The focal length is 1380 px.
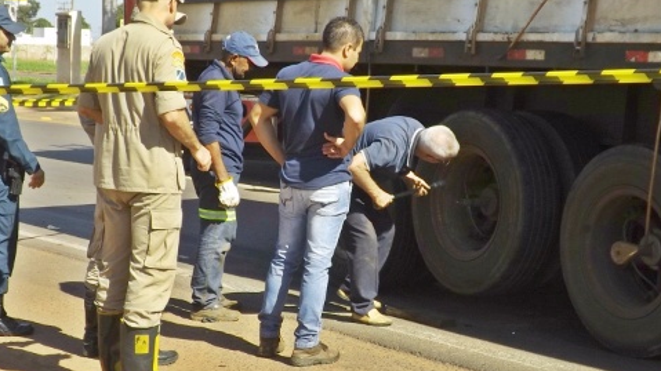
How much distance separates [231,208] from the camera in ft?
25.6

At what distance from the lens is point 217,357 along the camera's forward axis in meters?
6.73

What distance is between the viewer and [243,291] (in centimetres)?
853

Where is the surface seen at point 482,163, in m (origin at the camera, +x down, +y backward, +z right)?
(-0.13, -8.12, 0.89)

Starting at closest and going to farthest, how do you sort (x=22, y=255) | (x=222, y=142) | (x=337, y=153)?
1. (x=337, y=153)
2. (x=222, y=142)
3. (x=22, y=255)

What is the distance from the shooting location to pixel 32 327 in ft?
23.8

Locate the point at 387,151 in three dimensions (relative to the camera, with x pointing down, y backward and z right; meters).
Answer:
(-0.18, -7.36, 0.30)

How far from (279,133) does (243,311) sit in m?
1.39

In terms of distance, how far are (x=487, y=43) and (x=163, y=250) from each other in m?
2.83

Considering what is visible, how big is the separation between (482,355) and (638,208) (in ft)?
3.71

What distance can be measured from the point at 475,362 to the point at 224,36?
4449 mm

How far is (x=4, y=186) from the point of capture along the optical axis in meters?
7.08

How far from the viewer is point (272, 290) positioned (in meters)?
6.80

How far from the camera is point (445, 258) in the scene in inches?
324

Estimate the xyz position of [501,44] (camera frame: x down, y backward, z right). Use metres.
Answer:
(-0.79, -7.77, 0.96)

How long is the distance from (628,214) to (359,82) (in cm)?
186

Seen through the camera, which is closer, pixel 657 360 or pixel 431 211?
pixel 657 360

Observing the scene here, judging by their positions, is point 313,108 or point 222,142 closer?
point 313,108

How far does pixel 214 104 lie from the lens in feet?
24.8

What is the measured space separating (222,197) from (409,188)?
69.5 inches

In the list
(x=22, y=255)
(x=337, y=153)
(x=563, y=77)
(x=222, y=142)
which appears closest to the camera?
(x=563, y=77)

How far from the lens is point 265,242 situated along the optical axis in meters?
10.8
